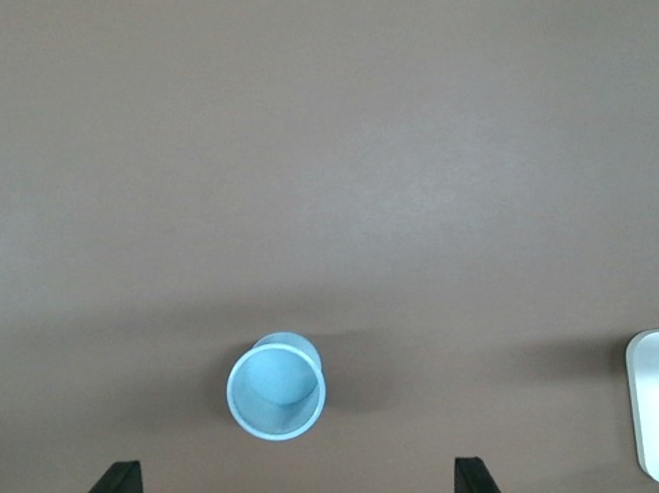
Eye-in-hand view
How long is a straight line from the fingertips to the light blue cup? -> approx. 415mm
